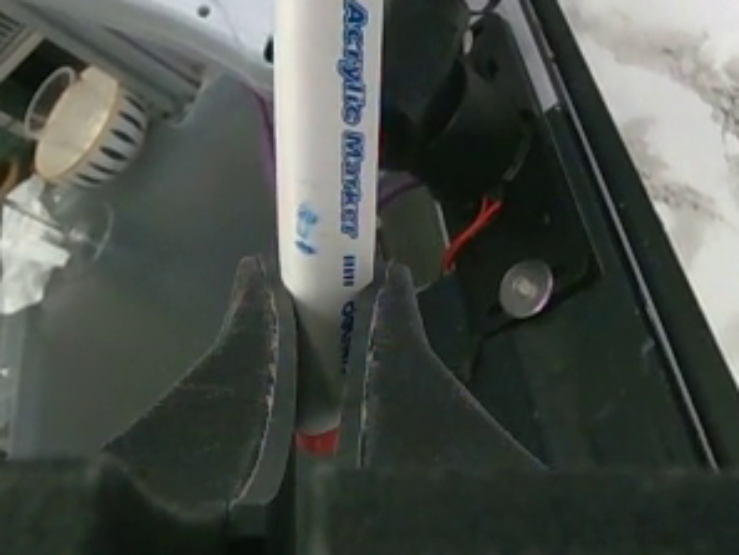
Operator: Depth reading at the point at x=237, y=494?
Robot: Close to 6.9 cm.
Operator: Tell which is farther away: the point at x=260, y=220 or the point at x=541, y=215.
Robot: My answer is the point at x=260, y=220.
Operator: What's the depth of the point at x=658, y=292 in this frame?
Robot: Estimated at 43.1 cm.
